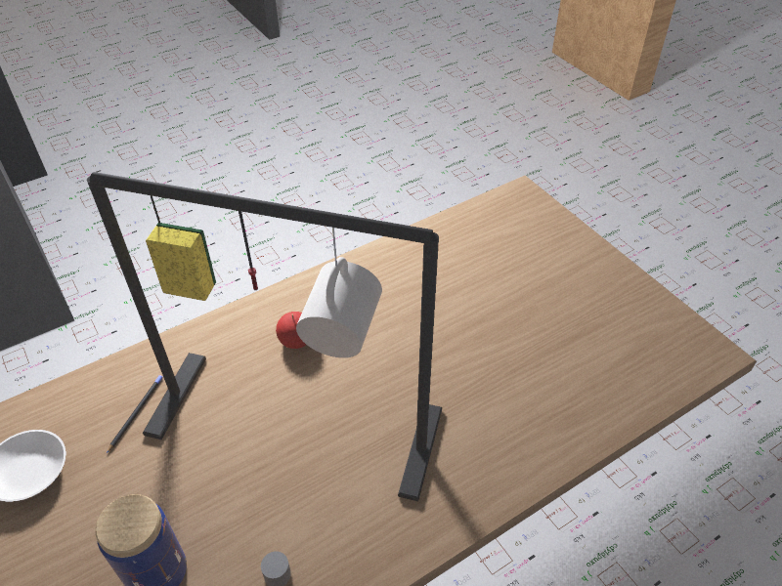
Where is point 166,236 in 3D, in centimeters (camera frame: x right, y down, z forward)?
(-26.2, -6.6, 84.7)

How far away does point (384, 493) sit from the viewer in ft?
3.407

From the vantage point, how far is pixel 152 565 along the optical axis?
2.862 ft

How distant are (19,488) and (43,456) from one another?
55mm

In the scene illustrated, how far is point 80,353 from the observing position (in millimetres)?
2122

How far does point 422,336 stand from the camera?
0.878m

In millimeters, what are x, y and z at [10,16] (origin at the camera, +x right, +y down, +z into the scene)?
(-1879, -1368, 3578)

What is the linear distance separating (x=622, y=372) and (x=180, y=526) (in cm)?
72.0

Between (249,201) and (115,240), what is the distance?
0.215 m

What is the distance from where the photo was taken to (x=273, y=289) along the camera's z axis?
4.317ft

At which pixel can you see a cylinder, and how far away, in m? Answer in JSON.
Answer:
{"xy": [276, 568], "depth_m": 0.933}

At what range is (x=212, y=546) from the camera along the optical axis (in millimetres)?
986

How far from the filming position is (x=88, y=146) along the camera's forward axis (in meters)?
2.828

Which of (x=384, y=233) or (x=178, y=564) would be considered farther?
(x=178, y=564)

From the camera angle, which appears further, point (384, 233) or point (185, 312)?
point (185, 312)

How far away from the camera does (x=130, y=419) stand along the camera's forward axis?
44.03 inches

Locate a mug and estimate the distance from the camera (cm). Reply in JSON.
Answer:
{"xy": [339, 309], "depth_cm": 84.7}

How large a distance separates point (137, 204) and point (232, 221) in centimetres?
36.4

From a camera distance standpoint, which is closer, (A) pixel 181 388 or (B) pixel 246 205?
(B) pixel 246 205
